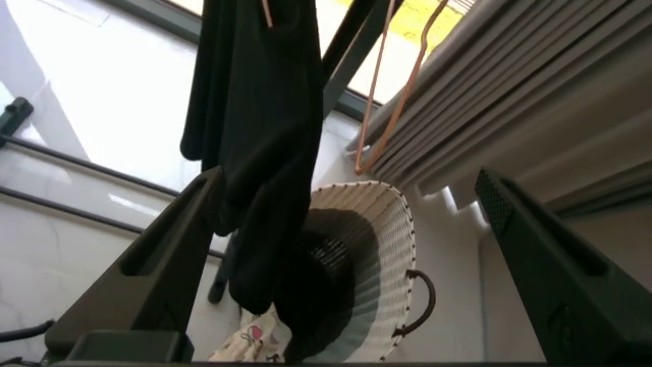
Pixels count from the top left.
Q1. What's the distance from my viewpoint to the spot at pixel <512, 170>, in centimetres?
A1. That's 114.2 centimetres.

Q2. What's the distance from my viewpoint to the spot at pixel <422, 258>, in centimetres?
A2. That's 125.1 centimetres.

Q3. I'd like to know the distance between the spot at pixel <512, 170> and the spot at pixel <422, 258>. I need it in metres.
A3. Somewhere around 0.447 metres.

